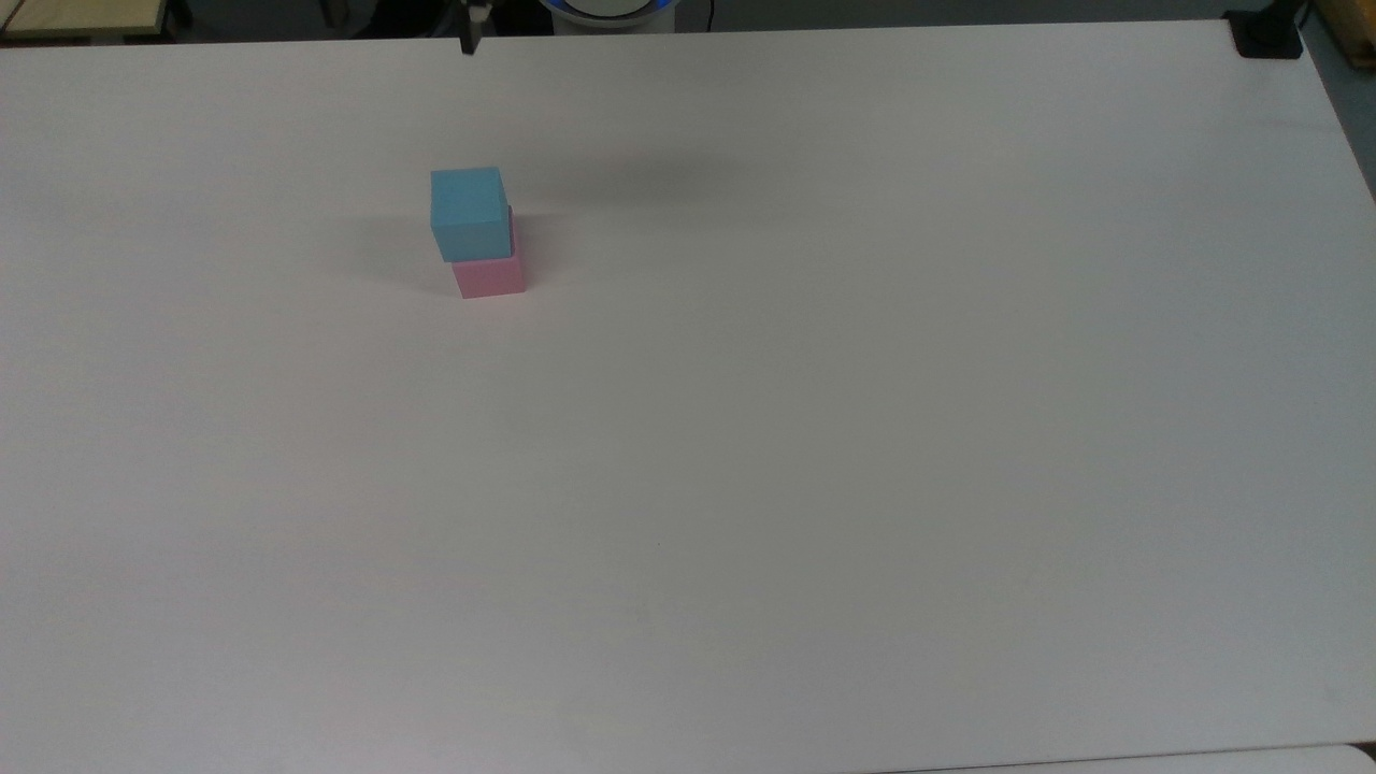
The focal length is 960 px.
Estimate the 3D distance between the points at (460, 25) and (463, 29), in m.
0.003
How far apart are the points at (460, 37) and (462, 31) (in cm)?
0.5
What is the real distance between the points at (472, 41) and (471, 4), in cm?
2.7
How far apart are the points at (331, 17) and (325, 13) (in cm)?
0.5
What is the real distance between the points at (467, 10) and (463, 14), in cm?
0.4
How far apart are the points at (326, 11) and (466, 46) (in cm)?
9.2
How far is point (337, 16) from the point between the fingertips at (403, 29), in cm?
4.3
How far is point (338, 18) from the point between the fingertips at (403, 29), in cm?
4.3
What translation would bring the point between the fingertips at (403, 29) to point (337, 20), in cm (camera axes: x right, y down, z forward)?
-4.3, -0.5, -0.3
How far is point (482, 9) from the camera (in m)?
0.605
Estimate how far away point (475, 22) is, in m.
0.603
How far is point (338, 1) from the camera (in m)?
0.623
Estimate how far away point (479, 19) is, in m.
0.606
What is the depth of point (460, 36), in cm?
61.0
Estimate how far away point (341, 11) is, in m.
0.630
